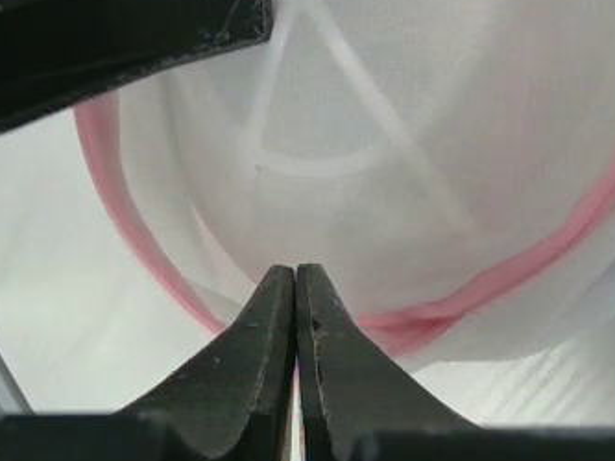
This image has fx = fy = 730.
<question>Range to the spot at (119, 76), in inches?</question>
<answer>6.0 inches</answer>
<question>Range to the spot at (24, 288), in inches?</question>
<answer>13.9 inches</answer>
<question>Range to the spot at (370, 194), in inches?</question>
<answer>6.2 inches</answer>
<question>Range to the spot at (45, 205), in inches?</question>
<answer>13.6 inches</answer>
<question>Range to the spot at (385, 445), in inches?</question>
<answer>1.4 inches</answer>
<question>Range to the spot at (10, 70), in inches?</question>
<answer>5.5 inches</answer>
